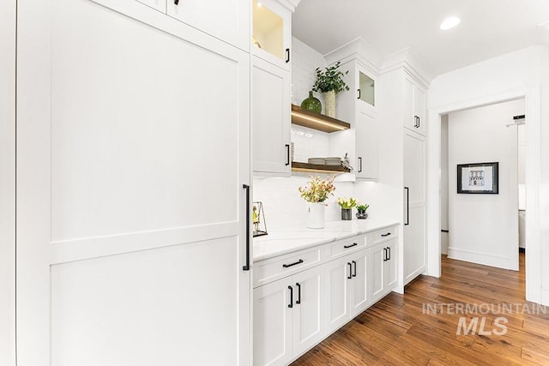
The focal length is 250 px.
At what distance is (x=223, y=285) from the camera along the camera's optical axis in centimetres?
124

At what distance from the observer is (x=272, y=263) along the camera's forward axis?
1.60m

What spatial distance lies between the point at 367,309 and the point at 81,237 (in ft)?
8.49

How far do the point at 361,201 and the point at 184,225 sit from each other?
2712 mm

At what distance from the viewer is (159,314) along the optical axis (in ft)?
3.44

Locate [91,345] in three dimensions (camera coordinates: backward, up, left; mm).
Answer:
(-896, -575, 646)

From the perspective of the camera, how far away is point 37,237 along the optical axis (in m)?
0.78

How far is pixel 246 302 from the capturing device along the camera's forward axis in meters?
1.34

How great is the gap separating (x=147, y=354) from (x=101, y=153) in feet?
2.66

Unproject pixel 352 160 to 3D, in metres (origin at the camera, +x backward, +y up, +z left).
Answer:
(-2.79, 0.24, -0.86)

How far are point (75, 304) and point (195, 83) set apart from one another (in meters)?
0.96

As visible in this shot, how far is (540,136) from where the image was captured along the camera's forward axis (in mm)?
2723

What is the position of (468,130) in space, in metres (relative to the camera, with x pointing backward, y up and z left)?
(-4.23, 0.87, -3.24)

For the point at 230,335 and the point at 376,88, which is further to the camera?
the point at 376,88

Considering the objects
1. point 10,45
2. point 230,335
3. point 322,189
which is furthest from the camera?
point 322,189

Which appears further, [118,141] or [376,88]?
[376,88]

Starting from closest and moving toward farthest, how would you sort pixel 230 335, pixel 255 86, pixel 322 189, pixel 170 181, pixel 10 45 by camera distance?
1. pixel 10 45
2. pixel 170 181
3. pixel 230 335
4. pixel 255 86
5. pixel 322 189

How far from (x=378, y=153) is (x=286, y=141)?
1.74 m

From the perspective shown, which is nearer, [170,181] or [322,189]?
[170,181]

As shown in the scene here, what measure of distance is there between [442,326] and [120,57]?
10.0 feet

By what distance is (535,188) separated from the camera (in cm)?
276

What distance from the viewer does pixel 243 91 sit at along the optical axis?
1.33 metres

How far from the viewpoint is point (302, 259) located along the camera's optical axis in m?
1.80
